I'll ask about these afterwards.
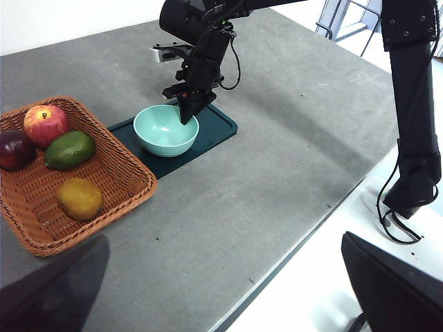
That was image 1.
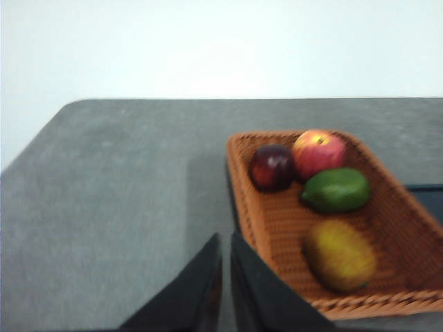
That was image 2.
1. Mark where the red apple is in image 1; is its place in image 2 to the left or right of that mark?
right
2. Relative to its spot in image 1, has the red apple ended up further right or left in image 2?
right
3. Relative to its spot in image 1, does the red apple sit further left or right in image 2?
right
